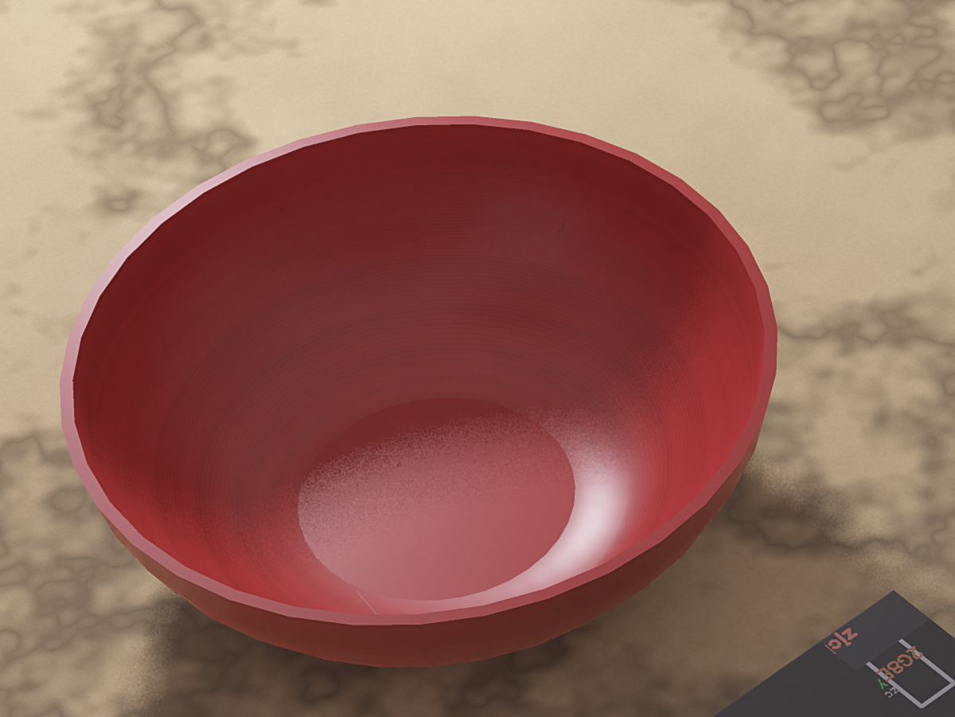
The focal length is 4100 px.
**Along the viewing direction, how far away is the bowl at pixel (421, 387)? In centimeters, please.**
99.3

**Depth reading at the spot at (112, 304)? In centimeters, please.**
96.3

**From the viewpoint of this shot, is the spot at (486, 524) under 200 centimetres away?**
yep

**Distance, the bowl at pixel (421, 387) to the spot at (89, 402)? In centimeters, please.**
8.9

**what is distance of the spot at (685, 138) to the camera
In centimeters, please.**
105.6

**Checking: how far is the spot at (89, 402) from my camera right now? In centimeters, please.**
94.7

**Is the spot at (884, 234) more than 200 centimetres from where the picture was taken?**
nope

